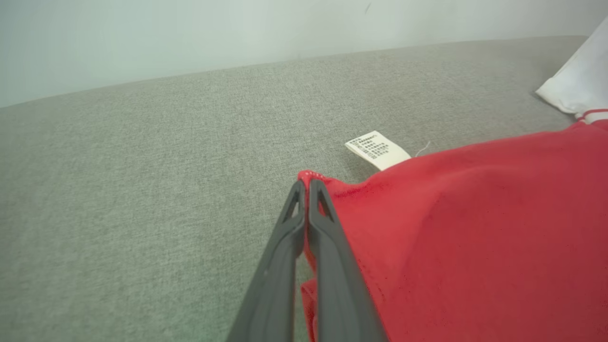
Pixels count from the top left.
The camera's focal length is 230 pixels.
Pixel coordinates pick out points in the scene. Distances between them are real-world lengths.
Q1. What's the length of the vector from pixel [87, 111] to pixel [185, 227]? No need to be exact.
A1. ~18 cm

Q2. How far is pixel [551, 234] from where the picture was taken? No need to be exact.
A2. ~13 cm

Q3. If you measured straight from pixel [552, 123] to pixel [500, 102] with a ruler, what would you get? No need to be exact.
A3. ~4 cm

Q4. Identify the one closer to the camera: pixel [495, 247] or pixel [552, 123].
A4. pixel [495, 247]

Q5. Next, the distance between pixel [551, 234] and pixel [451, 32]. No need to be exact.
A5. ~49 cm

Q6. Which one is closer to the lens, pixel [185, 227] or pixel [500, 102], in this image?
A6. pixel [185, 227]

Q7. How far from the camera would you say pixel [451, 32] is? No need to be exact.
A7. ~46 cm

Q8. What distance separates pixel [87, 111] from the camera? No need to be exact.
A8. ~20 cm

